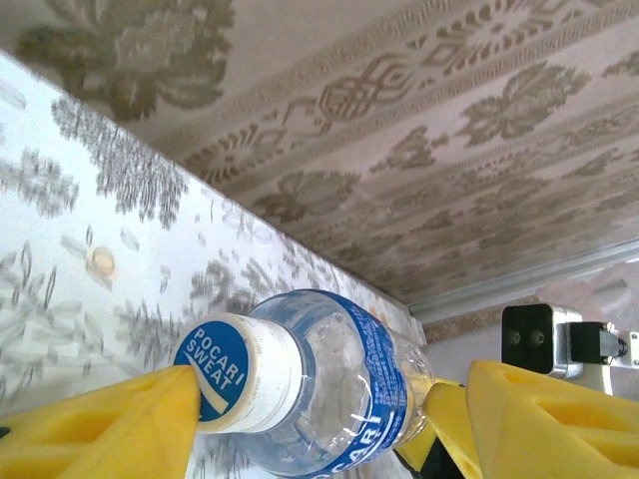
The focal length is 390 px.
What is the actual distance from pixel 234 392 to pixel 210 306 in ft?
0.240

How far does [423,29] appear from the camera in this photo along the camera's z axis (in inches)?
6.08

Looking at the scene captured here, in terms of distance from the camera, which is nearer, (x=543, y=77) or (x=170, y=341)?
(x=170, y=341)

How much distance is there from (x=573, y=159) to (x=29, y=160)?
13.54 inches

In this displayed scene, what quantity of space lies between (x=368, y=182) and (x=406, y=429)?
160mm

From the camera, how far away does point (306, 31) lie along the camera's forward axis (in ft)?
0.469

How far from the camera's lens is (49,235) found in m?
0.104

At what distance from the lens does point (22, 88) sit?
11.1 cm

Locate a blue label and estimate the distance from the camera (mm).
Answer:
[383, 377], 127 mm

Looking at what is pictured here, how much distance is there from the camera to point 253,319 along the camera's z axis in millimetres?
105

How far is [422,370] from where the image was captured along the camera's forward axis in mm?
165

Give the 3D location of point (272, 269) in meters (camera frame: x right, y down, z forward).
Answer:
(-0.029, 0.017, 0.222)

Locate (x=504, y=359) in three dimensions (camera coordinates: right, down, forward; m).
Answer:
(0.115, 0.075, 0.244)

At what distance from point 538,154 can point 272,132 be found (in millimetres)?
204

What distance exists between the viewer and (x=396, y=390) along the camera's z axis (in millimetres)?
133

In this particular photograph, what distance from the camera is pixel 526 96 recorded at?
0.212m

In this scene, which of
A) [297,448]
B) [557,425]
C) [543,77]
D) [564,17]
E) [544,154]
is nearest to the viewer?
[557,425]
